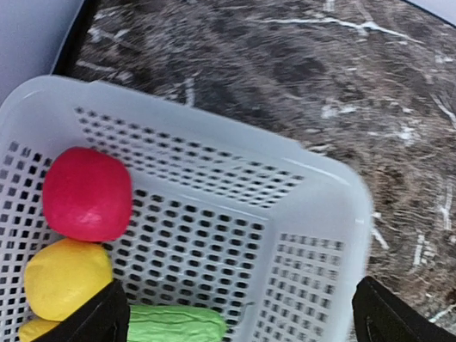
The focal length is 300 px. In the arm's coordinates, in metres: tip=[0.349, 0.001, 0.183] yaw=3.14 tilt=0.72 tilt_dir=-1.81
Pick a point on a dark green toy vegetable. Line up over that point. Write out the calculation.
Dark green toy vegetable: at (157, 326)
Going straight down, the gripper lands at: (204, 254)
Offset right in the image ≈ -0.040 m
Offset up in the image ≈ -0.056 m
Image right, in the arm's axes = (cos(yaw), sin(yaw)) = (cos(3.14), sin(3.14)) = (-1.000, 0.002)
Image up, in the arm's axes = (-sin(yaw), cos(yaw)) = (-0.002, -1.000)
Move = offset right × image right + offset up × image up = -0.040 × (-1.000, 0.002) + (-0.056) × (-0.002, -1.000) = (0.040, 0.056) m
Target = tip + move = (0.349, 0.001) + (0.040, 0.056) = (0.389, 0.057) m
Distance to move = √(0.040² + 0.056²) = 0.069 m
Lined up before the move (within 0.02 m)? 0.069 ≥ 0.02, so no
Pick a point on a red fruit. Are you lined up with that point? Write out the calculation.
Red fruit: at (86, 195)
Going straight down, the gripper lands at: (204, 254)
Offset right in the image ≈ -0.086 m
Offset up in the image ≈ 0.044 m
Image right, in the arm's axes = (cos(yaw), sin(yaw)) = (cos(3.14), sin(3.14)) = (-1.000, 0.002)
Image up, in the arm's axes = (-sin(yaw), cos(yaw)) = (-0.002, -1.000)
Move = offset right × image right + offset up × image up = -0.086 × (-1.000, 0.002) + 0.044 × (-0.002, -1.000) = (0.086, -0.044) m
Target = tip + move = (0.349, 0.001) + (0.086, -0.044) = (0.435, -0.043) m
Distance to move = √(0.086² + (-0.044)²) = 0.097 m
Lined up (within 0.02 m)? 0.097 ≥ 0.02, so no
